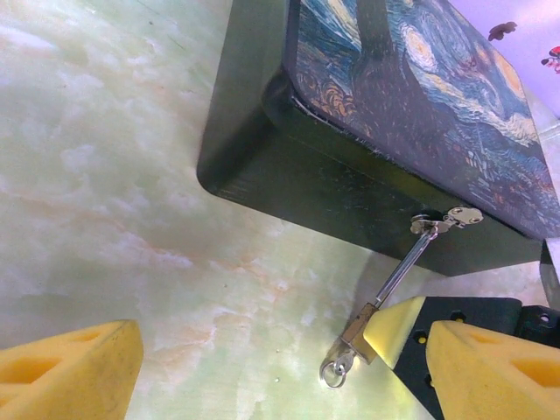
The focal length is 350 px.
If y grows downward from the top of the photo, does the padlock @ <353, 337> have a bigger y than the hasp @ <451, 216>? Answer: Yes.
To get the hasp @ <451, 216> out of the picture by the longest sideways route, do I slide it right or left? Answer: Left.
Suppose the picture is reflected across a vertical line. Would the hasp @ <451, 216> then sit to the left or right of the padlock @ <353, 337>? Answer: Left.
